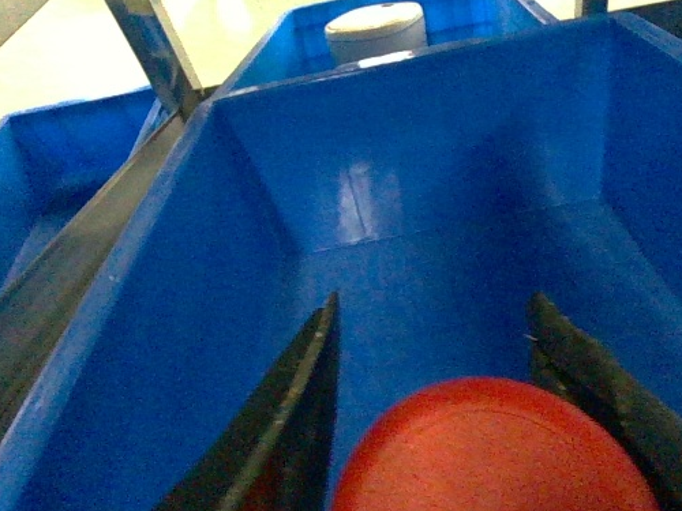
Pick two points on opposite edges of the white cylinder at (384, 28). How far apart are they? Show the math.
Real size ~ 13.8 cm
Opposite edges: (328, 41), (424, 20)
Apparent size = sqrt((424 - 328)**2 + (41 - 20)**2) = 98 px
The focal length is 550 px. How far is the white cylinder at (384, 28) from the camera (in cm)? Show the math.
Distance from the camera = focal length * real size / apparent size = 550 * 13.8 / 98 = 77.4 cm
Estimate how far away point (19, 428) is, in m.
0.196
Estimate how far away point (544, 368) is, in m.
0.090
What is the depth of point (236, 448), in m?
0.066
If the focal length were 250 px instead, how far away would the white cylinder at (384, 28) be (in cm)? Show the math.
Distance from the camera = focal length * real size / apparent size = 250 * 13.8 / 98 = 35.2 cm
